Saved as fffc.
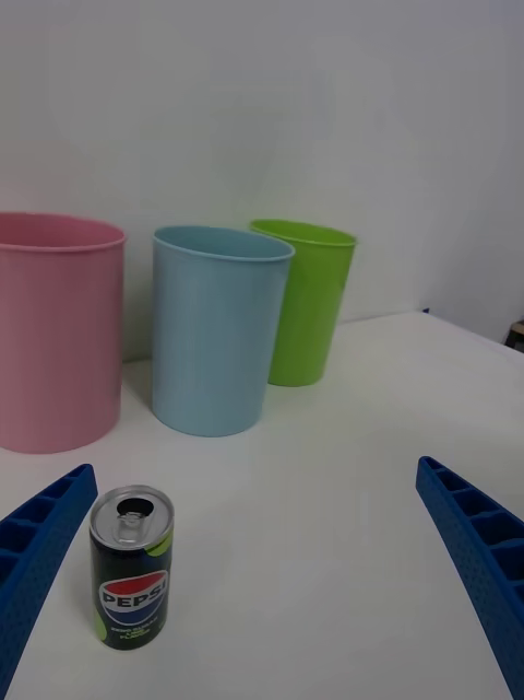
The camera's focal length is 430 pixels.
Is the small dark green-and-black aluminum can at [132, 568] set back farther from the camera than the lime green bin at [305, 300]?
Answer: no
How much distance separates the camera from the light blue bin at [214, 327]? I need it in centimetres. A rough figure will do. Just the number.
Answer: 46
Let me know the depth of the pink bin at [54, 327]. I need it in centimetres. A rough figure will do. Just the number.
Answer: 40
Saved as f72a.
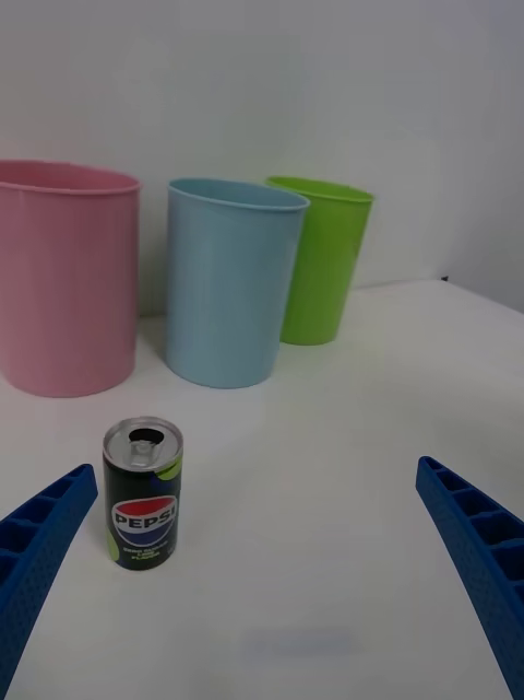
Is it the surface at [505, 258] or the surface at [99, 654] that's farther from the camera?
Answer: surface at [505, 258]
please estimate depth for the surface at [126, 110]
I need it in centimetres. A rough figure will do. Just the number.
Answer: 52
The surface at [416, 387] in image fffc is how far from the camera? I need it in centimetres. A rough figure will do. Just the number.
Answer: 72
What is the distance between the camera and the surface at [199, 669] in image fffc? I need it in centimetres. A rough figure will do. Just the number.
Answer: 29
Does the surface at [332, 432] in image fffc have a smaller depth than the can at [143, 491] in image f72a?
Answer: no
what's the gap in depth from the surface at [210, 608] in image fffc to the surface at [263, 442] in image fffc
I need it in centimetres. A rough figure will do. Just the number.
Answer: 20
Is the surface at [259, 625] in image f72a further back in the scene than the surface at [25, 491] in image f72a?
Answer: no
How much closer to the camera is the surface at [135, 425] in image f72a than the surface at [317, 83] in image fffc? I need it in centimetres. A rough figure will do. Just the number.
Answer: 33
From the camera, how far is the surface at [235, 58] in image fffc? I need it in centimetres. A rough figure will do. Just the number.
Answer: 55
